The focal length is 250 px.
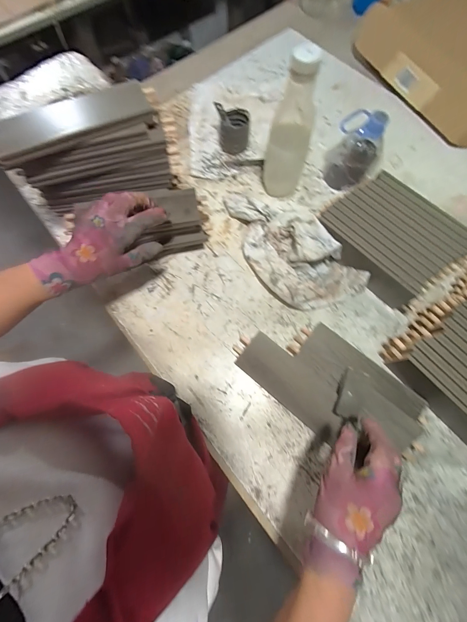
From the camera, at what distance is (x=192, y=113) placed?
0.612 meters

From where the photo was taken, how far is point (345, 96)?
61.2cm

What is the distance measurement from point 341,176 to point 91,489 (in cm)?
62.4

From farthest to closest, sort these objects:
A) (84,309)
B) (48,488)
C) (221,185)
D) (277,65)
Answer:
(84,309) > (277,65) > (221,185) > (48,488)

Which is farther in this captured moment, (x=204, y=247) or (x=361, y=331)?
(x=204, y=247)

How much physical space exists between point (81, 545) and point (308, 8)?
119.5cm

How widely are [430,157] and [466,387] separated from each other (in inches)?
20.14

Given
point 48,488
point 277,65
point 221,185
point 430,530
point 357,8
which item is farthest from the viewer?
point 357,8

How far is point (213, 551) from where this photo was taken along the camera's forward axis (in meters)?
0.290

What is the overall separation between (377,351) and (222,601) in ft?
3.810

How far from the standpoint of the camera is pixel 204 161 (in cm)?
56.1

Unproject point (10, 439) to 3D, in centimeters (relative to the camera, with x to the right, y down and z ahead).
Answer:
(-14.7, 8.4, 16.5)

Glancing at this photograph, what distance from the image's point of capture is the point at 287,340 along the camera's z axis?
1.432ft

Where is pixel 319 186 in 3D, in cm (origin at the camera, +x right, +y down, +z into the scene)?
(18.4, -26.6, 53.5)

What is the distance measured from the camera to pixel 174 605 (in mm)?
162

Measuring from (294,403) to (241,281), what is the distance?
232mm

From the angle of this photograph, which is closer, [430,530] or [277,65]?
[430,530]

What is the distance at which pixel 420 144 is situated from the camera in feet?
1.879

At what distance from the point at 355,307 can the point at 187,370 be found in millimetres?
317

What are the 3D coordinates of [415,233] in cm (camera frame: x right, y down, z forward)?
(31.2, -13.3, 43.2)

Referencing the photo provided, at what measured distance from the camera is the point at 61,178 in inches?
14.94

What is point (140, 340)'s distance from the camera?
442mm

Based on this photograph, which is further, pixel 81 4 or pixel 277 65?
pixel 81 4
